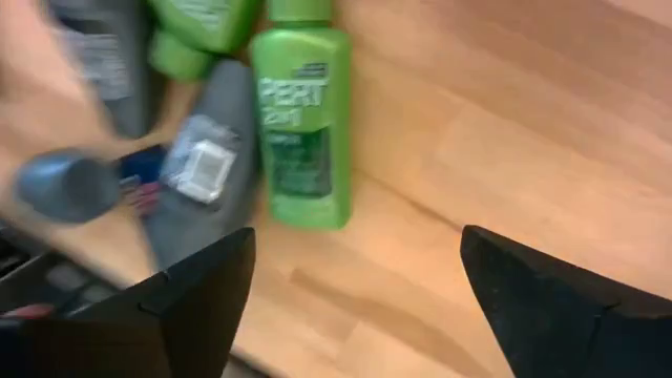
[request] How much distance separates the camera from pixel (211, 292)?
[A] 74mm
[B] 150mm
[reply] A
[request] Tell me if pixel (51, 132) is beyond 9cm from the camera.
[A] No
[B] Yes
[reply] B
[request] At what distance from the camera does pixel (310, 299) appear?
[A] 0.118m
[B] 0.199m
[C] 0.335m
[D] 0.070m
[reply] B
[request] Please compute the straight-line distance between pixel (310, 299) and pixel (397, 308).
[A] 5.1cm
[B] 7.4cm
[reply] A
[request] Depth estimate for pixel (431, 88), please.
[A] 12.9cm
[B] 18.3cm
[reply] A
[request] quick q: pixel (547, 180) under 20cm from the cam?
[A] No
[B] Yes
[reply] B
